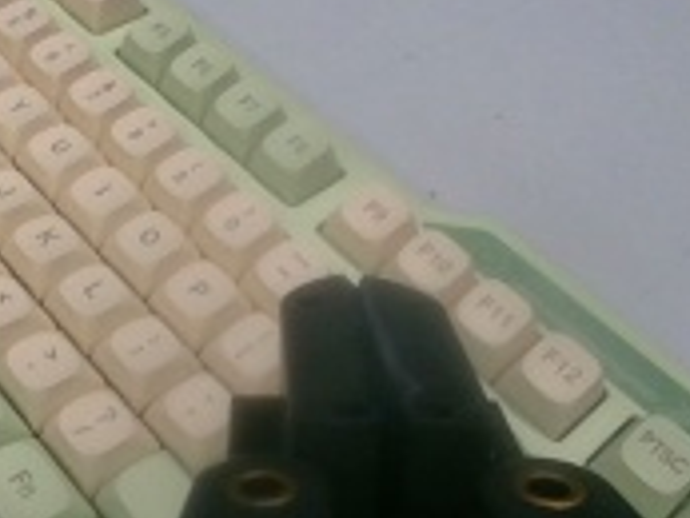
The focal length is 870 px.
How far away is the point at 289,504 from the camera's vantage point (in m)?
0.068

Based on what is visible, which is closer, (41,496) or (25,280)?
(41,496)

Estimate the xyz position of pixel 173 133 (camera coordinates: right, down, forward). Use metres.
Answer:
(-0.044, -0.032, 0.221)

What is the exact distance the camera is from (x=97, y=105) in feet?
0.737

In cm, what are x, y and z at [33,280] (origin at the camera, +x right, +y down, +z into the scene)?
(-7.1, 0.5, 19.2)

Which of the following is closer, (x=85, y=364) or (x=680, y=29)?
(x=85, y=364)

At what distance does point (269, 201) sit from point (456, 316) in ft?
0.189

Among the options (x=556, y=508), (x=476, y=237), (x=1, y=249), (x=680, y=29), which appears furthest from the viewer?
(x=680, y=29)

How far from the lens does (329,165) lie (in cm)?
22.4

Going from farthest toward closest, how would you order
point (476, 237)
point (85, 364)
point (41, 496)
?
1. point (476, 237)
2. point (85, 364)
3. point (41, 496)

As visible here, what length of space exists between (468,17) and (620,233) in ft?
0.383

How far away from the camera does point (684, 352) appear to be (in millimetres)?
254

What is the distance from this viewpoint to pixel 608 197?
29.3 cm

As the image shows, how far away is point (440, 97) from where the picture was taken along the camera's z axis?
1.029 ft

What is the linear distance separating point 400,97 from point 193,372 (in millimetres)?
158

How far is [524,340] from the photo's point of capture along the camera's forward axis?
194 millimetres

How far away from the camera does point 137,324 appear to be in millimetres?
185

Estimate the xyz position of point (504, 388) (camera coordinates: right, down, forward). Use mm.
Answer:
(35, 29, 191)

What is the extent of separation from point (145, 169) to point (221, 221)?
0.089 feet

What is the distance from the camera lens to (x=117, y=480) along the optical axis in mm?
161

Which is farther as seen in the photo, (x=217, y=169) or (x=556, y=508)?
(x=217, y=169)

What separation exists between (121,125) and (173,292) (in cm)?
5.4
